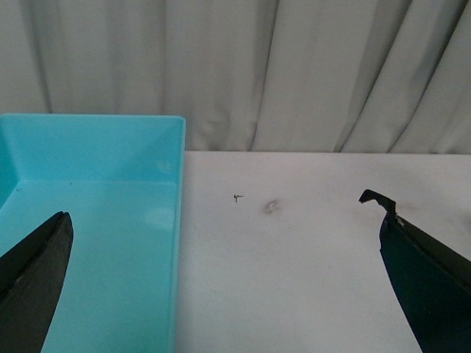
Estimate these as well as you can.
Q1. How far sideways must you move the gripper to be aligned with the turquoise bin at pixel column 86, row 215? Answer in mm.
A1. 129 mm to the left, more or less.

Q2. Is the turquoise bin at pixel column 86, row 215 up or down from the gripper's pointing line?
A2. Go down.

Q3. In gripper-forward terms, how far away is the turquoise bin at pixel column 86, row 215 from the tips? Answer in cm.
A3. Roughly 27.6 cm ahead of the tips.

